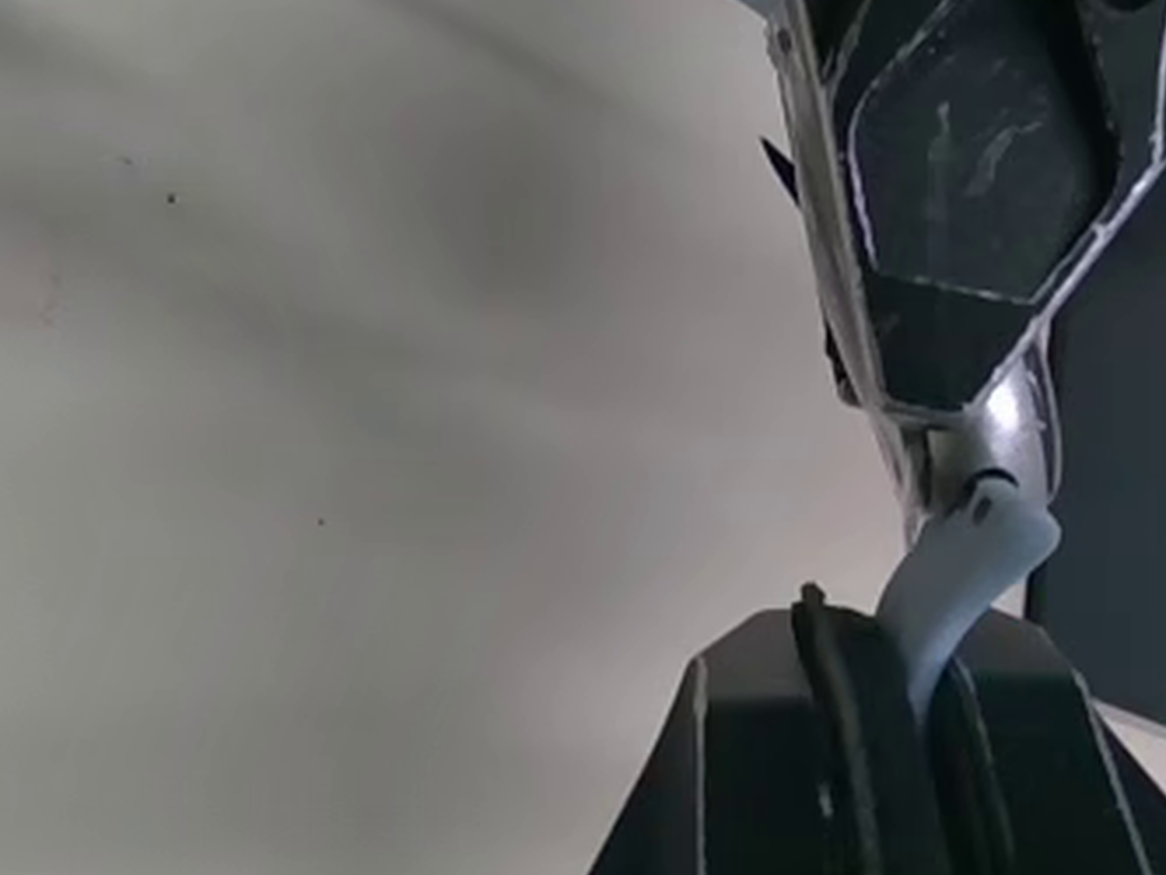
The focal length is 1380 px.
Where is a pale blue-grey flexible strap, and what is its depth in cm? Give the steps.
Pixel: (996, 537)
Endpoints: (901, 649), (1024, 496)
Apparent size = √((1024 - 901)² + (649 - 496)²) = 196 px
Actual size ≈ 1.1 cm
Distance = focal length · actual size / apparent size = 1380 · 1.1 / 196 = 7.7 cm
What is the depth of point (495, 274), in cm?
16.3
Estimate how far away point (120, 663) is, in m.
0.13
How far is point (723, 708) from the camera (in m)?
0.07
